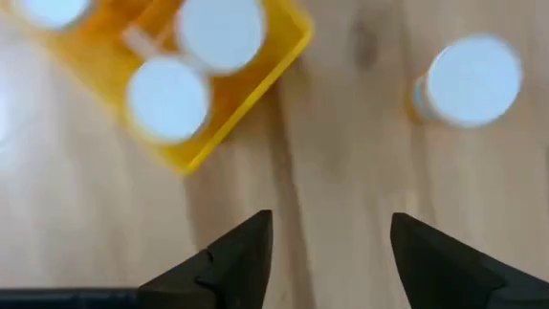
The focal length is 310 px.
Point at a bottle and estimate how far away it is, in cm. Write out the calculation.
Position in the image: (470, 81)
Edge pixels: (456, 126), (482, 34)
Size in pixels = √((482 - 456)² + (126 - 34)²) = 96 px
True size ≈ 4.8 cm
Depth = focal length × true size / size in pixels = 310 × 4.8 / 96 = 15.5 cm
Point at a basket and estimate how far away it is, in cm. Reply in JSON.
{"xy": [222, 105], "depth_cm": 17.9}
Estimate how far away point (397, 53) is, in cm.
22.1
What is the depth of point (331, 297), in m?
0.24
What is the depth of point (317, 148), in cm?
23.1
